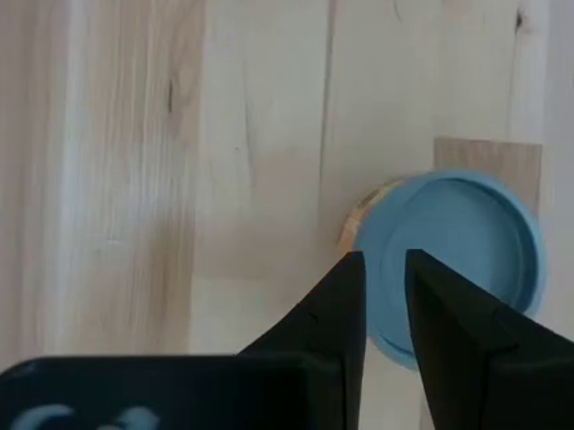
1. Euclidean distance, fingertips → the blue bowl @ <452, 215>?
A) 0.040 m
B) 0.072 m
A) 0.040 m
